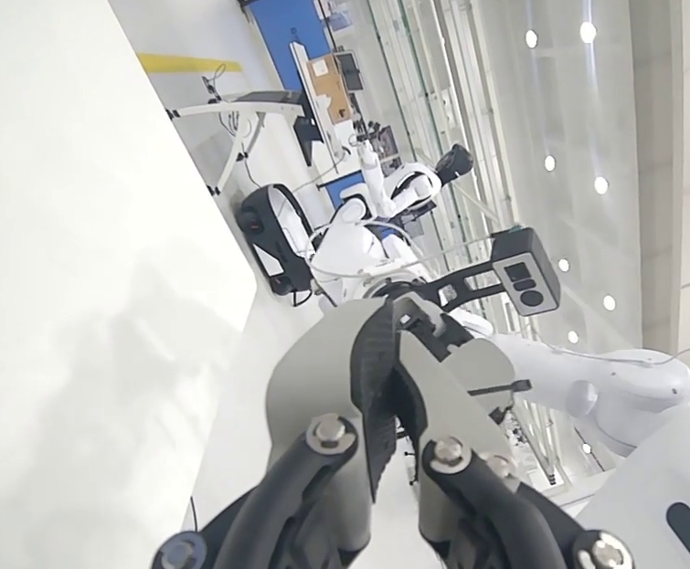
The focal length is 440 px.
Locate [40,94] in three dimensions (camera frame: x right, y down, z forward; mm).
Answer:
(-265, -165, 415)

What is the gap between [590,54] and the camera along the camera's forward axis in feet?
14.253

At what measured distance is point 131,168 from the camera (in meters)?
0.521

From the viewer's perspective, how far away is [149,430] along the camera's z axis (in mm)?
371

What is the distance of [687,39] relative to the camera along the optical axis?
308.4cm

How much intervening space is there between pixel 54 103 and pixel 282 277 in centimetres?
254.4

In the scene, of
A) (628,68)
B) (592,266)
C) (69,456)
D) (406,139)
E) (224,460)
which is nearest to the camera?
(69,456)

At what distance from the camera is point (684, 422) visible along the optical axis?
0.369 metres

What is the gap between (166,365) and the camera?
1.428 feet

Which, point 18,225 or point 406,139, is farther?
point 406,139

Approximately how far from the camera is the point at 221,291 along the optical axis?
24.79 inches

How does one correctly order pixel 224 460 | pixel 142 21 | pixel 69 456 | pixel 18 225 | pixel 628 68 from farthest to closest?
pixel 628 68 → pixel 142 21 → pixel 224 460 → pixel 18 225 → pixel 69 456

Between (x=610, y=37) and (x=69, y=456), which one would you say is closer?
(x=69, y=456)

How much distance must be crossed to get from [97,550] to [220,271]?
43.1cm

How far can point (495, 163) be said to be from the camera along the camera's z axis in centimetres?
601.8

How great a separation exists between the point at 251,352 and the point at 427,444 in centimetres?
240.7

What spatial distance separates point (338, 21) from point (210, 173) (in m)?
4.191

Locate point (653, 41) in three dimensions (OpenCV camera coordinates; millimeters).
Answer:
(2638, -2113, 3616)

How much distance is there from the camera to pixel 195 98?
3.051 meters

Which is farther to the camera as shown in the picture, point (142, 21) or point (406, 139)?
point (406, 139)

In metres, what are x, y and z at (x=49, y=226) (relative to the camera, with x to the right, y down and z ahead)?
(-0.229, -0.044, 0.362)

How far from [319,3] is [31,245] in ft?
21.122

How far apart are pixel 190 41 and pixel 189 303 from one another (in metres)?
3.493
